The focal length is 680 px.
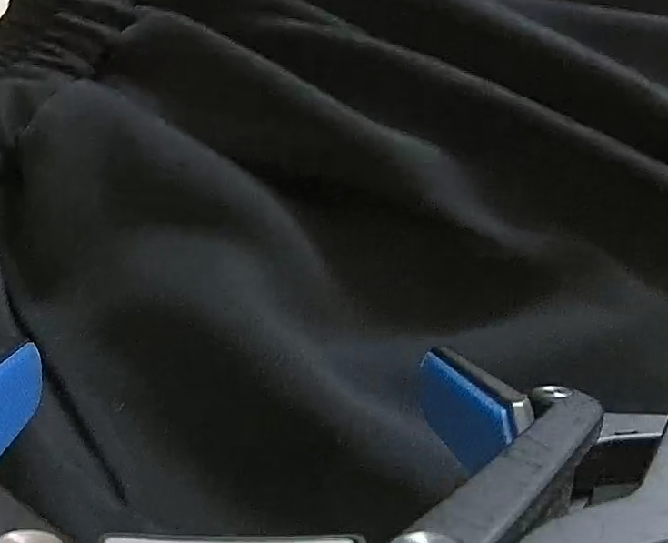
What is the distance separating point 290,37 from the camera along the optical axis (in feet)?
0.759

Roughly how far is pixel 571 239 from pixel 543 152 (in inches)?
1.25

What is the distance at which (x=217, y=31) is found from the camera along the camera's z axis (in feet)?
0.758

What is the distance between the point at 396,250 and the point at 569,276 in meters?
0.059

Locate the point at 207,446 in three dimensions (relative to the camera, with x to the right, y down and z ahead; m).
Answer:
(-0.033, 0.047, 0.175)

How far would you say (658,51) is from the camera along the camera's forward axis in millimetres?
269

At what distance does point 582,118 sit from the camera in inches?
9.27

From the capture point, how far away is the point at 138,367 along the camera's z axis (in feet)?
0.591

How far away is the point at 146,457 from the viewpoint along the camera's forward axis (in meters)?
0.171

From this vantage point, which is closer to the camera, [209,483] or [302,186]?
[209,483]

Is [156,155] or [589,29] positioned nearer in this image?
[156,155]

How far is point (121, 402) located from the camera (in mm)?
177

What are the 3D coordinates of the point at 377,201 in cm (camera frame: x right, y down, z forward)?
(1.4, -2.2, 21.6)

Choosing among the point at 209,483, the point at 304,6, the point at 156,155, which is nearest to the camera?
the point at 209,483

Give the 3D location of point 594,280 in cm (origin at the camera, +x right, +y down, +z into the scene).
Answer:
(8.8, 0.5, 21.7)

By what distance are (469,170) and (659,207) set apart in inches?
2.84

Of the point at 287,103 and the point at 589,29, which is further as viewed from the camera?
the point at 589,29

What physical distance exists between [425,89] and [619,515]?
184 millimetres

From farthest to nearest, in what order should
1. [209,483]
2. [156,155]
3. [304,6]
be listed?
[304,6]
[156,155]
[209,483]

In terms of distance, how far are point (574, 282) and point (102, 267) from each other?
0.150 meters

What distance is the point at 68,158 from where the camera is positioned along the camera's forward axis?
201mm

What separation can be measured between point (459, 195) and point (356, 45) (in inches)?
2.53

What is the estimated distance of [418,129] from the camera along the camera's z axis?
0.753 feet
